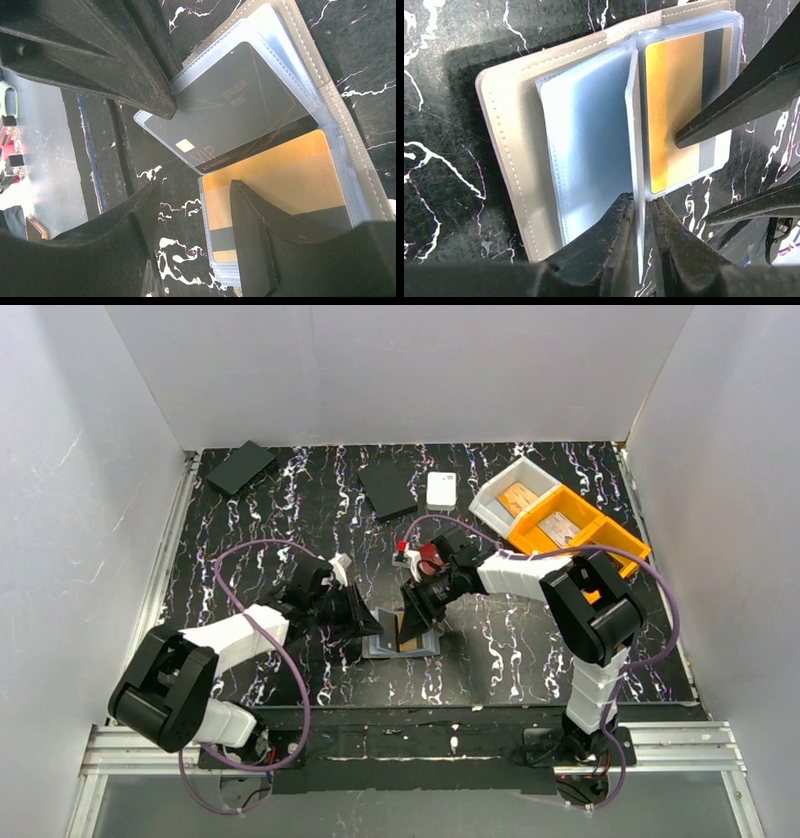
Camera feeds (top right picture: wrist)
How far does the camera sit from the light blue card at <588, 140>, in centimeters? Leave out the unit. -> 15.4
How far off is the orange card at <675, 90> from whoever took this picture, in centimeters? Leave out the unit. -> 17.6
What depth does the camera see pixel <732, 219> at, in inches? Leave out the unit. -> 6.4
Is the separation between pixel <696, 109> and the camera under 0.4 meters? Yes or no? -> yes
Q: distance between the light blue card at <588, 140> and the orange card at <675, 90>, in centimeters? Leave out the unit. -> 5.4
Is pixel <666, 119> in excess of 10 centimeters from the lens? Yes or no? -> yes
